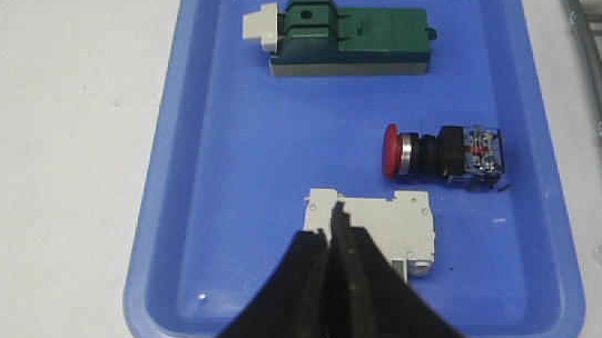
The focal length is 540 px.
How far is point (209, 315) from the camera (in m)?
0.33
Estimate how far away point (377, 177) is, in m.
0.38
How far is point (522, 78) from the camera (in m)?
0.38
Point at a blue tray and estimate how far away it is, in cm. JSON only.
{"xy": [247, 137], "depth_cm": 39.7}
